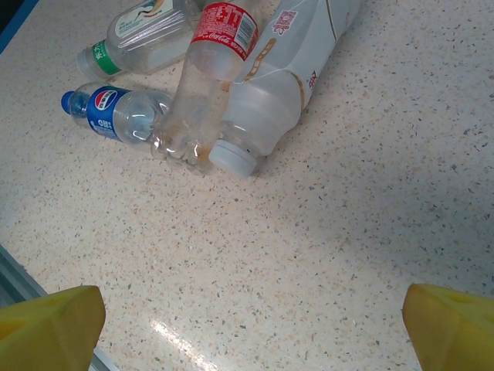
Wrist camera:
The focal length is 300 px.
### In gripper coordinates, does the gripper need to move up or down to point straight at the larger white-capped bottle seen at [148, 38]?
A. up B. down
A.

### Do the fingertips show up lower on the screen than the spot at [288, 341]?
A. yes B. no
B.

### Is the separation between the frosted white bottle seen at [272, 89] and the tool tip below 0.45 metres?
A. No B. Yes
B.

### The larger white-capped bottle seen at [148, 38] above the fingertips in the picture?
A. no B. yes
B.

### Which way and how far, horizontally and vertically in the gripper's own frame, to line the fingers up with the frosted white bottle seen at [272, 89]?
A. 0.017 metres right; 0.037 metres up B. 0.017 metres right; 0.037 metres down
A.

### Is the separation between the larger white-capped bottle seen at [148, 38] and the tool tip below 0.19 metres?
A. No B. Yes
A.

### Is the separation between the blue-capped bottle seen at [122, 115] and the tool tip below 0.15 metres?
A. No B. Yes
A.

